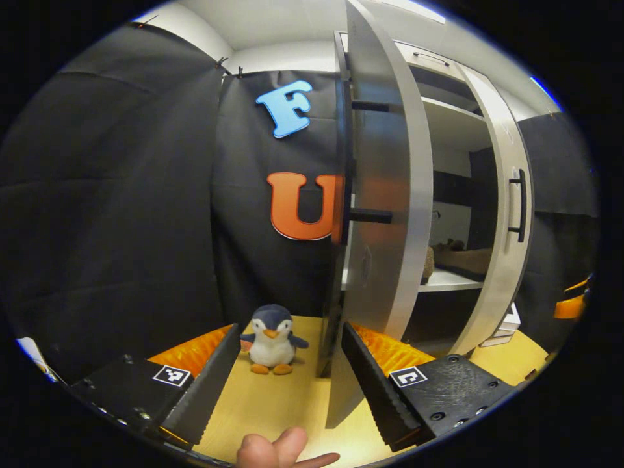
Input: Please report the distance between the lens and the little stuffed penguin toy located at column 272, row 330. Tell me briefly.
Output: Depth: 17.6 inches.
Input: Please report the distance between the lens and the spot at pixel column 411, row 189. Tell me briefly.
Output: Depth: 4.2 inches.
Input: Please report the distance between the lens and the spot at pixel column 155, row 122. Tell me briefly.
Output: Depth: 16.5 inches.
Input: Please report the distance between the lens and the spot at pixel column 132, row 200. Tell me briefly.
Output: Depth: 16.4 inches.
